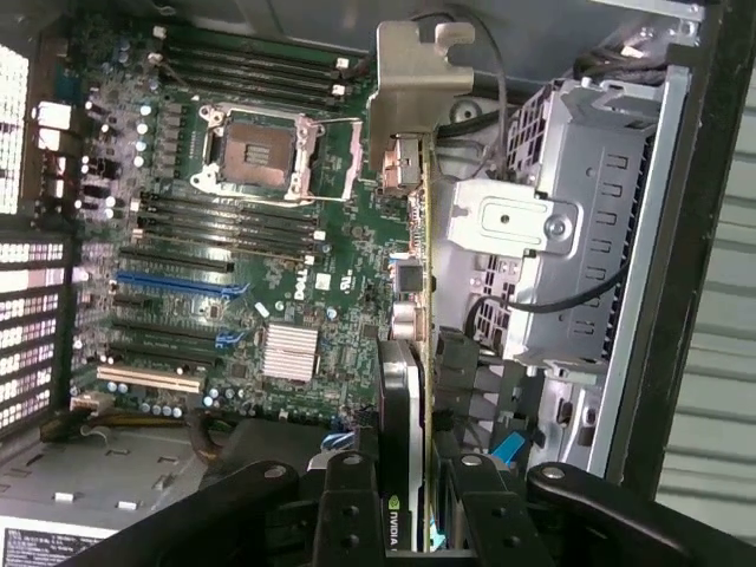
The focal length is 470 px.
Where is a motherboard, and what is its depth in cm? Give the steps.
Position in the image: (248, 251)
Opposite edges: (233, 413), (258, 40)
Size in the image = sqrt((258 - 233)**2 + (413 - 40)**2) = 374 px
True size ~ 31.0 cm
Distance = focal length * true size / size in the image = 470 * 31.0 / 374 = 39.0 cm
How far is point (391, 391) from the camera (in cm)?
13.5
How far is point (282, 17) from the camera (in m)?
0.33
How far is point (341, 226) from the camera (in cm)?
38.9
